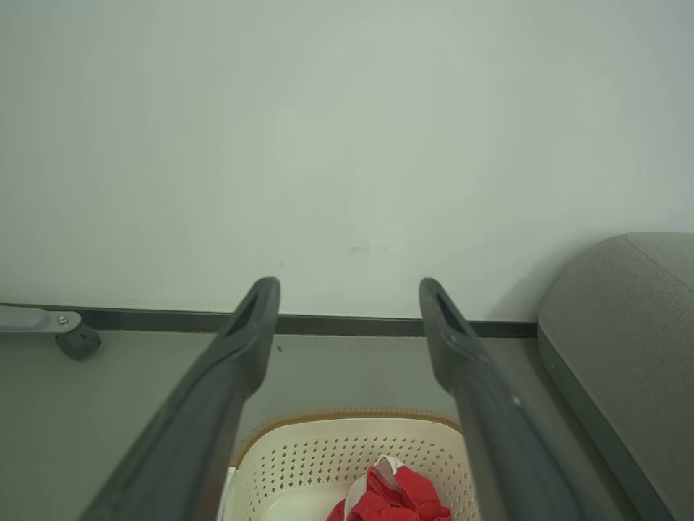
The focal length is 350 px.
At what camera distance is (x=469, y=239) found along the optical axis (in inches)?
22.95

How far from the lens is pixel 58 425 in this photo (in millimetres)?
446

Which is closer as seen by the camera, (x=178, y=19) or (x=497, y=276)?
(x=178, y=19)

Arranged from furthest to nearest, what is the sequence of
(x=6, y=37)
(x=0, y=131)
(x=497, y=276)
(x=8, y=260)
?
(x=497, y=276) → (x=8, y=260) → (x=0, y=131) → (x=6, y=37)

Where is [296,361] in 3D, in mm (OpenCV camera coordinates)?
(-88, 177, 604)

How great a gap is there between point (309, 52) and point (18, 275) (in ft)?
1.75

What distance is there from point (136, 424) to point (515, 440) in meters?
0.56

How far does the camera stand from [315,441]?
401mm

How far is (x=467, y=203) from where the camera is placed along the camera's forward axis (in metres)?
0.54

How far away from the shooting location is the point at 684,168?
1.793ft

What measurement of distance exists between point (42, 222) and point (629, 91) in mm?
823

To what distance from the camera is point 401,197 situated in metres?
0.52

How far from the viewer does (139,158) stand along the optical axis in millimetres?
440

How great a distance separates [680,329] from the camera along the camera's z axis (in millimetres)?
421

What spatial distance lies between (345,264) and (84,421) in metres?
0.44

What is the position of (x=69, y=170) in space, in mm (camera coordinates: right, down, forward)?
(-351, -114, 435)

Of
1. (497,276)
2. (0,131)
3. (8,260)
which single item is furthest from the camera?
(497,276)

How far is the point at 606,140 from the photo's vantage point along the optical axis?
19.93 inches

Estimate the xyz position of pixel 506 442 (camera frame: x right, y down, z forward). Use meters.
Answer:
(0.029, 0.033, 0.062)

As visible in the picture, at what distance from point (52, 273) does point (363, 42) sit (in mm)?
548

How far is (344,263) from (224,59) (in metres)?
0.32

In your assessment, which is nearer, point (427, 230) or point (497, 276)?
point (427, 230)
